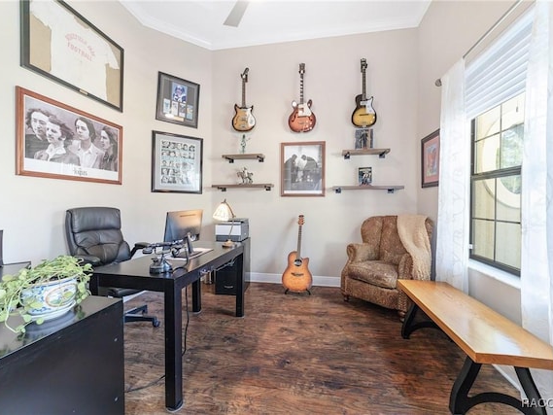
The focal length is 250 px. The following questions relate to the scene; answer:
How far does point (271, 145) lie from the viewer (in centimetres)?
346

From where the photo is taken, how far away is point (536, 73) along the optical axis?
123 centimetres

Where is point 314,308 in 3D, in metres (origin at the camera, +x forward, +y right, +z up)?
(2.60, 0.40, -1.04)

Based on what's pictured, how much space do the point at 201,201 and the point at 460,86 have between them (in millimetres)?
3088

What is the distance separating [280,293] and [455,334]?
1.98 metres

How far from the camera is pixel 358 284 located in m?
2.58

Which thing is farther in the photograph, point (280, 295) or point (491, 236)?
point (280, 295)

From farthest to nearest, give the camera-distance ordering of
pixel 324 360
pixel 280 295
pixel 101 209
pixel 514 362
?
pixel 280 295 > pixel 101 209 > pixel 324 360 > pixel 514 362

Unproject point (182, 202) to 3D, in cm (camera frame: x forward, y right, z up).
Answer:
(336, -123, 6)

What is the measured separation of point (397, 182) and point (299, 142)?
1.34 meters

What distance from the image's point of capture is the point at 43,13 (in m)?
1.98

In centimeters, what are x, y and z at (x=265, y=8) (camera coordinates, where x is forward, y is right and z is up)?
(284, -11, 223)

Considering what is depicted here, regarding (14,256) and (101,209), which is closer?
(14,256)

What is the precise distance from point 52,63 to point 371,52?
3.30 metres

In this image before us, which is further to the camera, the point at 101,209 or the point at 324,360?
the point at 101,209

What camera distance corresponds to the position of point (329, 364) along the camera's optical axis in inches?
66.7

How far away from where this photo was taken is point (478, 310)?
5.11 feet

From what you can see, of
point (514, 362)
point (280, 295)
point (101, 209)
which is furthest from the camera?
point (280, 295)

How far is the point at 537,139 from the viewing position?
123 cm

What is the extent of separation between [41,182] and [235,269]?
1.73 m

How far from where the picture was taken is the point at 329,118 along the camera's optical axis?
331 centimetres

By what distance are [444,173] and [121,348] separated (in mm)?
2535

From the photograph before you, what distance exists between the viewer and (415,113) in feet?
10.1
